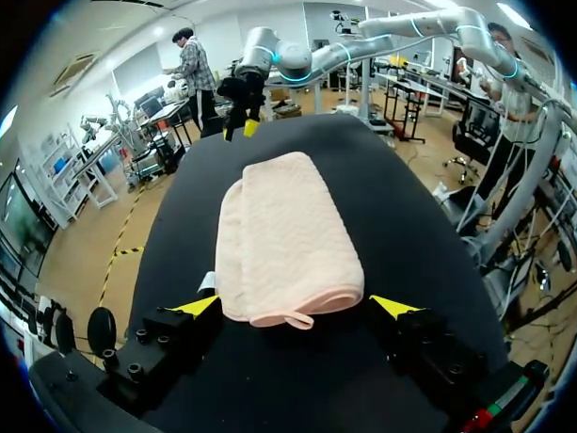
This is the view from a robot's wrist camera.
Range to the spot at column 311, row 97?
The camera is 311.7 centimetres from the spot at column 311, row 97.
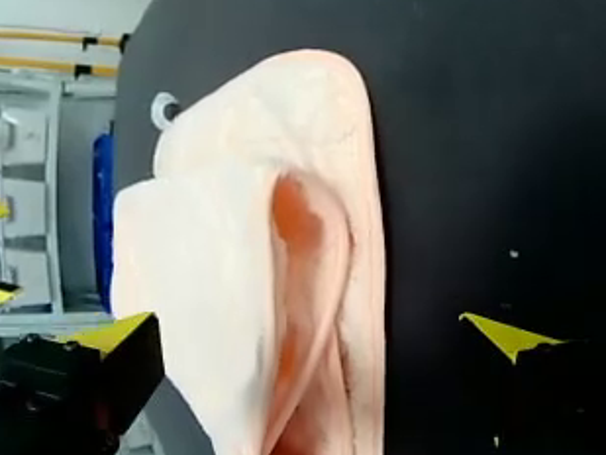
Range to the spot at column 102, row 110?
The camera is 202.2 centimetres from the spot at column 102, row 110.
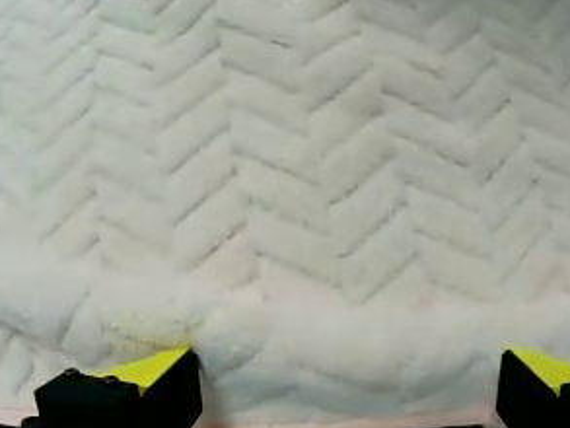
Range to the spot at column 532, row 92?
The camera is 13.6 centimetres from the spot at column 532, row 92.
